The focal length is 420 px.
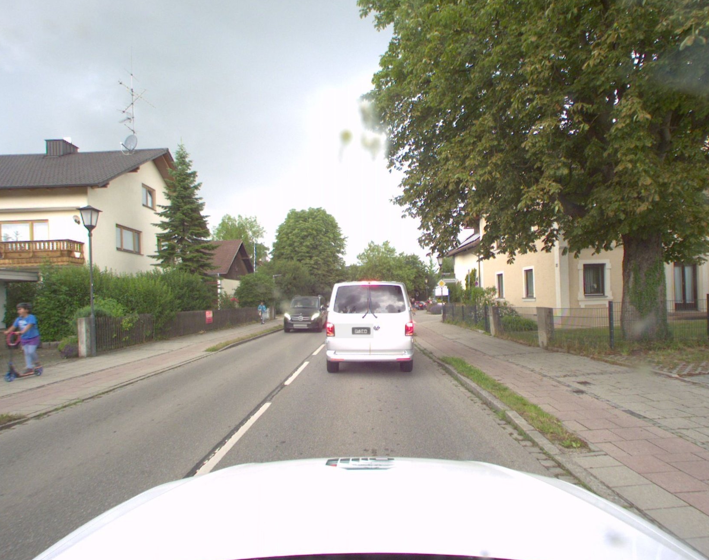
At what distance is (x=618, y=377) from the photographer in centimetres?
692

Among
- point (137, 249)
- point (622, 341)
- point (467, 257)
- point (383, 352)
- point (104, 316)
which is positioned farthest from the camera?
point (467, 257)

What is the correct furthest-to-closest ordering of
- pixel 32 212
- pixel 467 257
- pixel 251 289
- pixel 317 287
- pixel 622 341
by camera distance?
pixel 317 287, pixel 467 257, pixel 251 289, pixel 32 212, pixel 622 341

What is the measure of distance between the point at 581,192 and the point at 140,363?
43.5 feet

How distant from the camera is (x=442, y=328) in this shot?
20.9m

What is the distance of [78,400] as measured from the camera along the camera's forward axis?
22.2ft

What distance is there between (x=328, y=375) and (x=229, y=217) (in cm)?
4888

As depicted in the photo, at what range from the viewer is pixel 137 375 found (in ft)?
29.6

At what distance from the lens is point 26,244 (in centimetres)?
1790

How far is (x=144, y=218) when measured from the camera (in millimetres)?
23959

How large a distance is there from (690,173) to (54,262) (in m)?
21.4

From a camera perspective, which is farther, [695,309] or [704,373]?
[695,309]

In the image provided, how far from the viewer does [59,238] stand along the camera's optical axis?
19545 mm

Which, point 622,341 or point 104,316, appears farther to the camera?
point 104,316

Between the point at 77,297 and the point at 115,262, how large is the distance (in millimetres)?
5800

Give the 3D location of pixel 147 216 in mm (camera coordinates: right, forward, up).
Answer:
(-11960, 24343, 3567)

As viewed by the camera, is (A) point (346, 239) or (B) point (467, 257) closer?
(B) point (467, 257)

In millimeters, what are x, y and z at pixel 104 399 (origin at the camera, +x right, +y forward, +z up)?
(-4155, 6876, -1966)

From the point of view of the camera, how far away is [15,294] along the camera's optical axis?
16.2m

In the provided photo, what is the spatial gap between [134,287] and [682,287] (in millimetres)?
22471

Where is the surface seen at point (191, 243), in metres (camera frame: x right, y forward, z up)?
(-9.14, 23.46, 2.00)

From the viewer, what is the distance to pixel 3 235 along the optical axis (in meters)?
20.0

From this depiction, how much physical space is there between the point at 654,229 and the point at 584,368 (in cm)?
328
